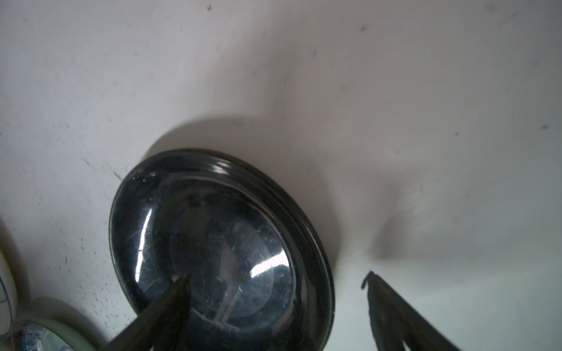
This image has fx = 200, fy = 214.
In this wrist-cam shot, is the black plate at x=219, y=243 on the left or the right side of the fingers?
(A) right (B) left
B
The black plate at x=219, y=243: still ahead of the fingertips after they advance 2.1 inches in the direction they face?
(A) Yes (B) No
B
